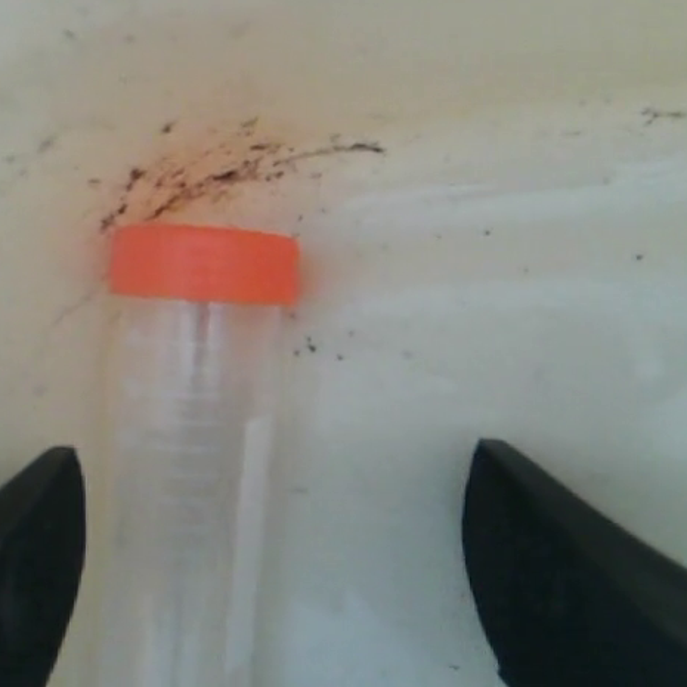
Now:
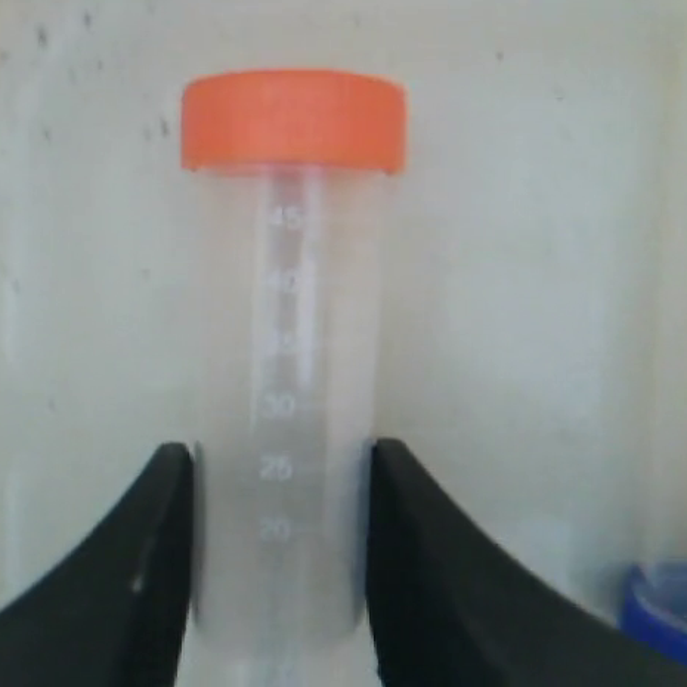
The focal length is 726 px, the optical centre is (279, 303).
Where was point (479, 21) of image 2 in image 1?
[591, 235]
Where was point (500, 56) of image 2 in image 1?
[619, 268]
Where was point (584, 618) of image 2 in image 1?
on the gripper
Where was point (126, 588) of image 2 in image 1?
on the gripper
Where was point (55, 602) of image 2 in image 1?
on the gripper
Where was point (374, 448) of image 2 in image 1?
on the gripper
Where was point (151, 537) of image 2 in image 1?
on the gripper
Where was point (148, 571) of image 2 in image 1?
on the gripper
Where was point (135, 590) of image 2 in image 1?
on the gripper
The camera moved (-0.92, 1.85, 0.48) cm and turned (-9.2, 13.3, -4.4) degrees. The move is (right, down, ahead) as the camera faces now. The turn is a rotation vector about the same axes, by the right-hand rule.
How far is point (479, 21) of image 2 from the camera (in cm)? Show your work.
Match in image 1: (591, 235)
Lens distortion: small
Corrected for the turn = (591, 235) rotated by (9.2, -13.3, 4.4) degrees = (420, 140)
Shift in y = 140 − 21 = 119 px
Pixels from centre = 140 − 303 = -163 px
Depth = (focal length × move down − pixels from centre × move ahead) ÷ shift = (726 × 1.85 − (-163) × 0.48) ÷ 119 = (1343.1 − (-78.24)) ÷ 119 = 1421.34 ÷ 119 = 11.9 cm
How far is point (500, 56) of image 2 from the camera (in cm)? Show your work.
Match in image 1: (619, 268)
Lens distortion: small
Corrected for the turn = (619, 268) rotated by (9.2, -13.3, 4.4) degrees = (440, 175)
Shift in y = 175 − 56 = 119 px
Pixels from centre = 175 − 303 = -128 px
Depth = (focal length × move down − pixels from centre × move ahead) ÷ shift = (726 × 1.85 − (-128) × 0.48) ÷ 119 = (1343.1 − (-61.44)) ÷ 119 = 1404.54 ÷ 119 = 11.8 cm
